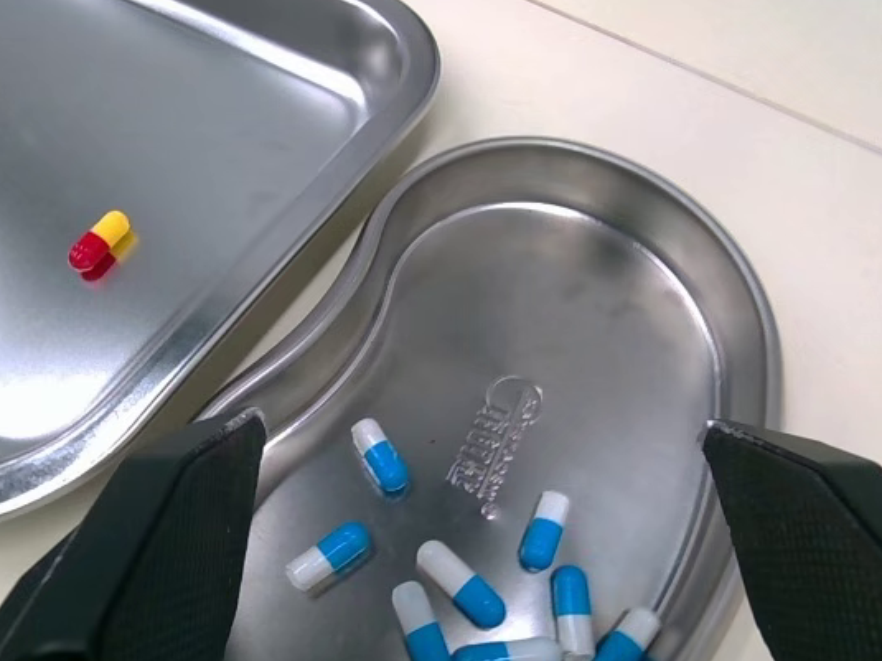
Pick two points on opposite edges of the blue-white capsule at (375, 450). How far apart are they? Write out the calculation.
Physical size ≈ 2.0 cm
Edge pixels: (358, 424), (401, 490)
Size in pixels = √((401 − 358)² + (490 − 424)²) = 79 px
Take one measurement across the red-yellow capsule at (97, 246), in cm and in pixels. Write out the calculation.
Physical size ≈ 2.1 cm
Edge pixels: (75, 269), (126, 218)
Size in pixels = √((126 − 75)² + (269 − 218)²) = 72 px
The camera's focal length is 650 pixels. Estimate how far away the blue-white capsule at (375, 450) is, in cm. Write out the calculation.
Depth = focal length × physical size ÷ size in pixels = 650 × 2.0 ÷ 79 = 16.5 cm
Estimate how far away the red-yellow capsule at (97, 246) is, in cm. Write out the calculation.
Depth = focal length × physical size ÷ size in pixels = 650 × 2.1 ÷ 72 = 19.0 cm
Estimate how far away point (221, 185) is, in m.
0.206
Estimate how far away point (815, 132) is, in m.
0.237
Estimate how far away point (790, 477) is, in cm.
7.9
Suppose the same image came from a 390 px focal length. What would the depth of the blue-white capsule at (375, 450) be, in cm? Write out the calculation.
Depth = focal length × physical size ÷ size in pixels = 390 × 2.0 ÷ 79 = 9.9 cm
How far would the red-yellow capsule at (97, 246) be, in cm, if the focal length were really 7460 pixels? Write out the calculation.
Depth = focal length × physical size ÷ size in pixels = 7460 × 2.1 ÷ 72 = 217.6 cm
